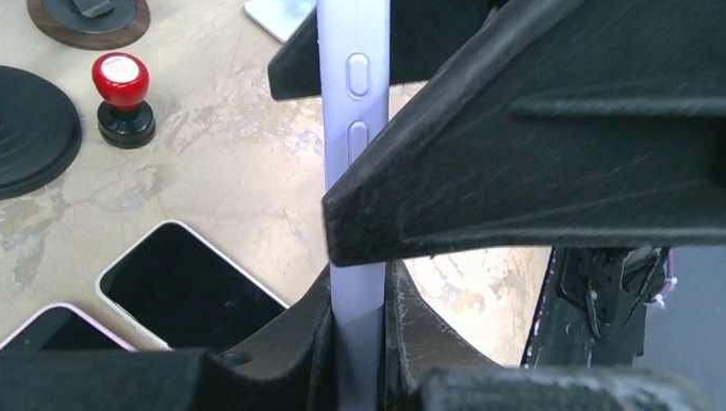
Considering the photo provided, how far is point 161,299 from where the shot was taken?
0.332 metres

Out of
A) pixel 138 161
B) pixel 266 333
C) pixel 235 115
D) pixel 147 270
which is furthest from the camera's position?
pixel 235 115

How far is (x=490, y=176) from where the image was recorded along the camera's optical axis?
0.069 metres

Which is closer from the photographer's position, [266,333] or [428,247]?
[428,247]

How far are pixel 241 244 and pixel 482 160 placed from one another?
336mm

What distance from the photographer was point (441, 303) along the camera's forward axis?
416 mm

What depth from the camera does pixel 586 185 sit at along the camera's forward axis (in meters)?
0.074

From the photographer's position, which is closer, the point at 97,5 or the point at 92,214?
the point at 92,214

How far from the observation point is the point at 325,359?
0.288ft

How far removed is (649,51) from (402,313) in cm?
6.7

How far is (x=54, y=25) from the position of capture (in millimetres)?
404

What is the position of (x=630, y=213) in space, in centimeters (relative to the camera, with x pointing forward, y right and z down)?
(7.5, 4.6, 0.1)

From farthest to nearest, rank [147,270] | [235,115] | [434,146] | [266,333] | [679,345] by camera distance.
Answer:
1. [679,345]
2. [235,115]
3. [147,270]
4. [266,333]
5. [434,146]

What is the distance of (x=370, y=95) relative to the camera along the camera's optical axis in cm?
7.8

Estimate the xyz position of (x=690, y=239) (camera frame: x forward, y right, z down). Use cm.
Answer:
(7.2, 5.5, 0.6)

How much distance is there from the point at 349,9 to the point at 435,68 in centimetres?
9.4

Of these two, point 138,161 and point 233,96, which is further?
point 233,96

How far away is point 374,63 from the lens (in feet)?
0.247

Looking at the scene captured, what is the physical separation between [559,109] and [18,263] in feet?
1.221

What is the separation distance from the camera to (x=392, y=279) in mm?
120

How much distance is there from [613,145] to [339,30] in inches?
1.89

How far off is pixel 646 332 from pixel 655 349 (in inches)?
0.72

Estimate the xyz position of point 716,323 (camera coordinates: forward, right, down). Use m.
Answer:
(0.509, 0.417, 0.139)
